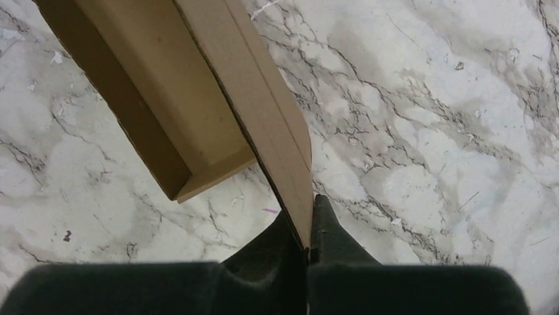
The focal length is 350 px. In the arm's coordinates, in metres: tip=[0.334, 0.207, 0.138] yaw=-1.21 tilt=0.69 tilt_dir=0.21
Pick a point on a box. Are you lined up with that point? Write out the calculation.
Box: pixel (148, 19)
Going straight down, the gripper lands at: (298, 151)
Error right in the image ≈ -0.100 m
Error up in the image ≈ 0.094 m
Image right, in the arm's axes = (cos(yaw), sin(yaw)) = (cos(-1.21), sin(-1.21)) = (0.353, -0.936)
Image up, in the arm's axes = (-sin(yaw), cos(yaw)) = (0.936, 0.353)
Move = error right * image right + error up * image up = -0.100 * (0.353, -0.936) + 0.094 * (0.936, 0.353) = (0.053, 0.127) m
Target = tip + move = (0.334, 0.207) + (0.053, 0.127) = (0.387, 0.334) m
Distance to move = sqrt(0.053^2 + 0.127^2) = 0.138 m
Lined up (within 0.02 m)? 0.138 >= 0.02, so no
